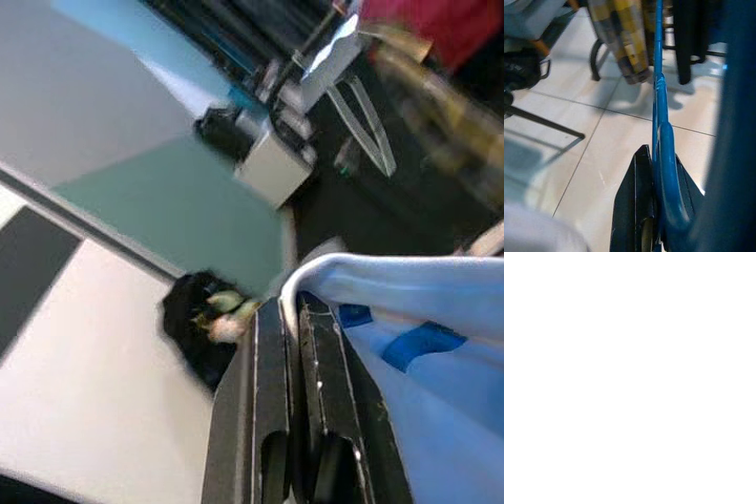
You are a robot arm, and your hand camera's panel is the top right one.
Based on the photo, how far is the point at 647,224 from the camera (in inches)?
2.49

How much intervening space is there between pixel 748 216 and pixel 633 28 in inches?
24.81

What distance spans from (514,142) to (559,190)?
0.308 metres

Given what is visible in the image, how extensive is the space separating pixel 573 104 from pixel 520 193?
41.1 cm

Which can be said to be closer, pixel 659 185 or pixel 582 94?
pixel 659 185

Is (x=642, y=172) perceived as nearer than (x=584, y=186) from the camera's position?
Yes

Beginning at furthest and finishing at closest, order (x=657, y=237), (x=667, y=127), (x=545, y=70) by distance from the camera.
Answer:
(x=545, y=70) → (x=667, y=127) → (x=657, y=237)

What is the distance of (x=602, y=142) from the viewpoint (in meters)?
0.848

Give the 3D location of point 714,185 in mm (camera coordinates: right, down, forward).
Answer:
(21, 15, 52)

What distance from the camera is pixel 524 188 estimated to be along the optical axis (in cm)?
81.8

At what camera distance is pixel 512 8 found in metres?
0.917

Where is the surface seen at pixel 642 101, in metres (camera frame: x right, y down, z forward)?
(0.053, -0.105, 0.914)

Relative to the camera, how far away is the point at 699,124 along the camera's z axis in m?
0.802

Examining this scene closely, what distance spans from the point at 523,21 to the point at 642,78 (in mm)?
642

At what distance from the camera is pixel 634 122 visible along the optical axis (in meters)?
0.864

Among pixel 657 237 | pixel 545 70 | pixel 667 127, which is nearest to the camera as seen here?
pixel 657 237

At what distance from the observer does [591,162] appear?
0.820 meters

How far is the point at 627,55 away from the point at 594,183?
0.467 m

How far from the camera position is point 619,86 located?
0.982m

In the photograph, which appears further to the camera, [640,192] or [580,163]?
[580,163]

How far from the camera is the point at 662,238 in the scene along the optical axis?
0.065m

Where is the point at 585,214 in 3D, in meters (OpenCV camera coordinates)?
(-0.152, 0.301, 0.735)
